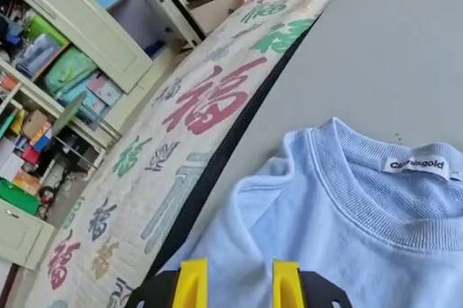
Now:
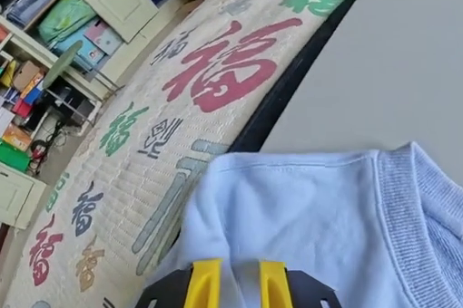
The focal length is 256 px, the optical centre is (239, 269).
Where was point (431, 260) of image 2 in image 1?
[356, 186]
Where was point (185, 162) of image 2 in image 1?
[182, 170]
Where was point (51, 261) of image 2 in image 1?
[68, 266]
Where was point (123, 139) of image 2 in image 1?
[132, 163]
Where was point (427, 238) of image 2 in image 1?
[351, 174]
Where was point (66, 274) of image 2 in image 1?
[83, 272]
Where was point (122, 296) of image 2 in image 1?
[133, 272]
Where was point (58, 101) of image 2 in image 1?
[66, 148]
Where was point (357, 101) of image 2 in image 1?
[302, 107]
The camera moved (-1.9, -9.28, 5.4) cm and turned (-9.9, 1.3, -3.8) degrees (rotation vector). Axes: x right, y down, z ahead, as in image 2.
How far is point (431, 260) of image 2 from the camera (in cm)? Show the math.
Same point in image 1: (356, 186)
Lens distortion: too large to triangulate
Depth by eye ≈ 13.6 cm
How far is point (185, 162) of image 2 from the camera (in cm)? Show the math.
Same point in image 1: (182, 170)
Lens distortion: too large to triangulate
Depth by eye ≈ 27.8 cm
